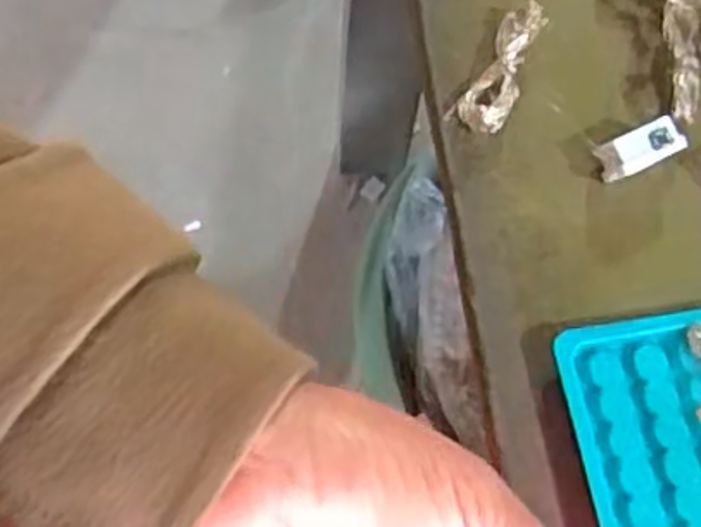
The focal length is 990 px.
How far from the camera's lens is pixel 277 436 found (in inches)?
9.45

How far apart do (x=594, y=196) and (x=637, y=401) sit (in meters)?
0.075

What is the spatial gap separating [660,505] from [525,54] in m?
0.164

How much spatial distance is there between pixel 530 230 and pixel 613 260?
31 millimetres

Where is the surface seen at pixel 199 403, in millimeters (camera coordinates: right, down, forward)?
(-36, 33, 238)

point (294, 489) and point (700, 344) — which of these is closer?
point (294, 489)

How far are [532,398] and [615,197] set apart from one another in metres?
0.079

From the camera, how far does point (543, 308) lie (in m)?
0.344

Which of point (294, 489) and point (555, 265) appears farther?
point (555, 265)

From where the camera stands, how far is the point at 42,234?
253 mm

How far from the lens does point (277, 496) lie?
0.235 m

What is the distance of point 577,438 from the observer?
0.330 metres

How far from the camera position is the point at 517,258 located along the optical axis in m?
0.347

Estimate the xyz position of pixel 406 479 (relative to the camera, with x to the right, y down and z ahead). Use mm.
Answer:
(13, 51, 238)

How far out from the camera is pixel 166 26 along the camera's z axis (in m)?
1.178

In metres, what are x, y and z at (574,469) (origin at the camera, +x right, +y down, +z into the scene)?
(0.074, 0.068, 0.332)

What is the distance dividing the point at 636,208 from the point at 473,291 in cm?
6.8

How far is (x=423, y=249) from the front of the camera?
34.75 inches

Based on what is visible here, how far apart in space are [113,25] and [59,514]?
1021 mm

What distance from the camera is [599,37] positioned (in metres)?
0.378
